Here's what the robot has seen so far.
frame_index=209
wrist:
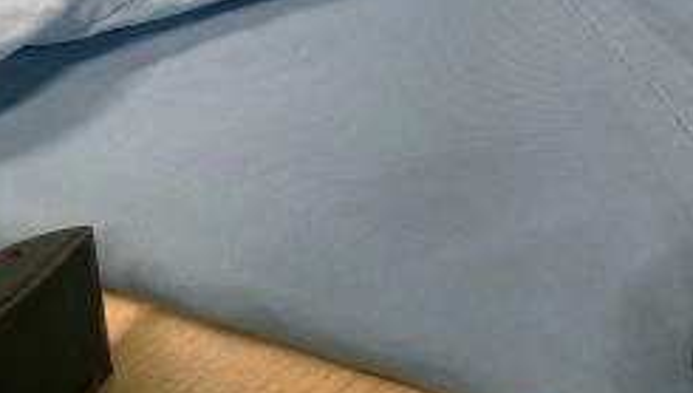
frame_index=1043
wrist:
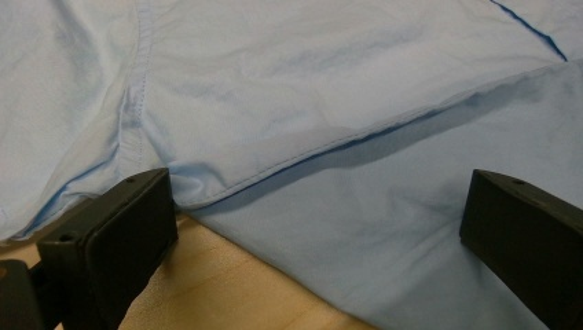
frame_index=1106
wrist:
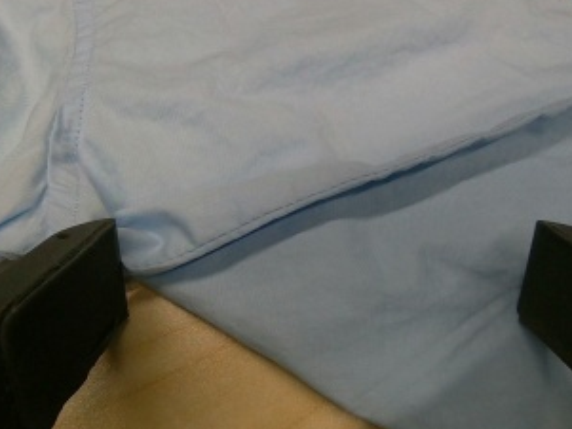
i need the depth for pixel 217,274 Approximately 97mm.
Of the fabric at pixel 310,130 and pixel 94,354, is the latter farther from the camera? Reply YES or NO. NO
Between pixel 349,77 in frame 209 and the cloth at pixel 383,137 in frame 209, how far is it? Estimated: 14mm.
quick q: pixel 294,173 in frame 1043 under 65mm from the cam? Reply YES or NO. NO
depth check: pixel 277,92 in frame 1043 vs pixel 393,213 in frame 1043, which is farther Pixel 277,92 in frame 1043 is deeper.
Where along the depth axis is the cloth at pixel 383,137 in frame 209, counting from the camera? 101mm or so.
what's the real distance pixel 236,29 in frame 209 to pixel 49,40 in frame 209 Approximately 31mm.
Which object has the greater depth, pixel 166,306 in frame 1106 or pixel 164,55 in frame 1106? Looks like pixel 164,55 in frame 1106.
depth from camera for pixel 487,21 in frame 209 Somewhere near 115mm.
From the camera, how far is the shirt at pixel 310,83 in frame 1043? Close to 119mm.
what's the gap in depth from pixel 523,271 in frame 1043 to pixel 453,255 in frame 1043 About 24mm.
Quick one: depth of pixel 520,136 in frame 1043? I'd say 109mm.
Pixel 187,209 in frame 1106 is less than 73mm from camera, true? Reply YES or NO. NO
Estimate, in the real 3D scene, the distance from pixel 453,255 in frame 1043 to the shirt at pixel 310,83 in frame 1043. Roughly 79mm in a straight line.
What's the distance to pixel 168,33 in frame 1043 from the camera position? Depth: 132mm.
